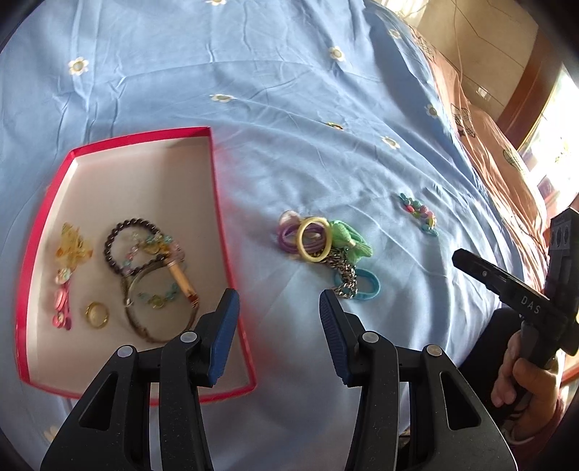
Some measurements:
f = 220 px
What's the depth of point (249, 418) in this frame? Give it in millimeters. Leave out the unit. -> 117
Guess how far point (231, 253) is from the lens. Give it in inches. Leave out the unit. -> 7.6
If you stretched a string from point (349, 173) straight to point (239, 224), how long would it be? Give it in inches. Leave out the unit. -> 6.8
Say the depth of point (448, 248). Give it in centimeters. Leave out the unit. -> 24.1
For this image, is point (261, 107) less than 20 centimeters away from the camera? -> No
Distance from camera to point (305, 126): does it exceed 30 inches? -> No
